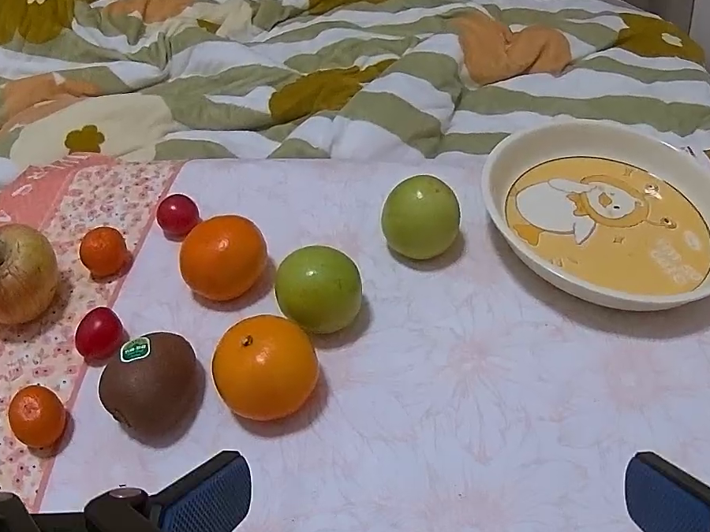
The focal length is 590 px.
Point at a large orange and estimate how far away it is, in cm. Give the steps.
Pixel: (265, 368)
Edges: (248, 318), (281, 417)
Apparent size = sqrt((281 - 248)^2 + (417 - 318)^2) = 104 px
Physical size ≈ 5.5 cm
Depth = focal length * physical size / apparent size = 590 * 5.5 / 104 = 31.2 cm
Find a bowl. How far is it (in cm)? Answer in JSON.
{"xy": [620, 218], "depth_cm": 42.8}
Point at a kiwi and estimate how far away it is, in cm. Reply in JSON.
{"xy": [151, 382], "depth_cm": 29.0}
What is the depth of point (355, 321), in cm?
36.6
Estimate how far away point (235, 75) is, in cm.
87.8
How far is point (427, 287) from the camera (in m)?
0.386
